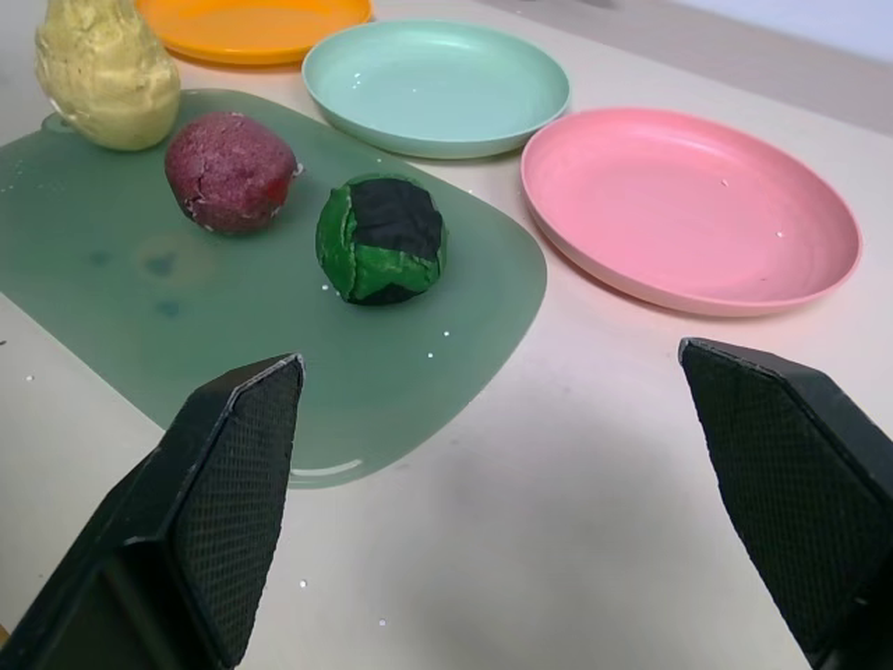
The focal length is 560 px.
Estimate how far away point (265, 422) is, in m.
0.082
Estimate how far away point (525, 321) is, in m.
0.268
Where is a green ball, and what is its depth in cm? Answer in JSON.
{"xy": [380, 229], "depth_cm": 22.9}
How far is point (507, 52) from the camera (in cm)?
44.7
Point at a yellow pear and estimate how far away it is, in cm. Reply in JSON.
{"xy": [106, 73], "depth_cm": 28.7}
